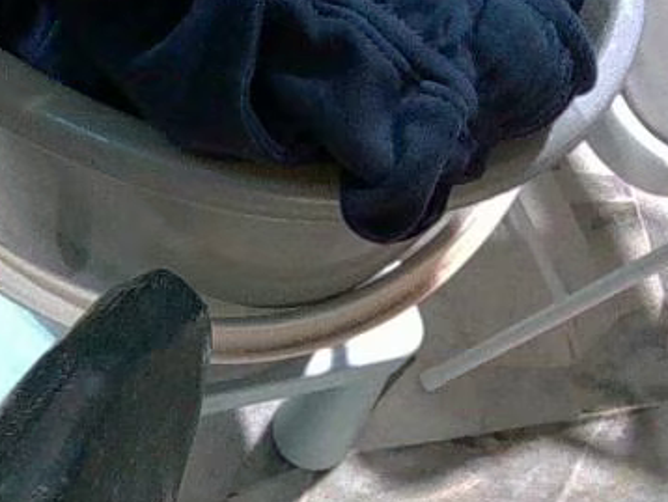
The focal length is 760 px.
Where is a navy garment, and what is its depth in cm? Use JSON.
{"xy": [362, 38], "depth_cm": 18.0}
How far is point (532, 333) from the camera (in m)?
0.81
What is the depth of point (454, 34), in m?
0.19
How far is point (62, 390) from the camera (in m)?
0.07
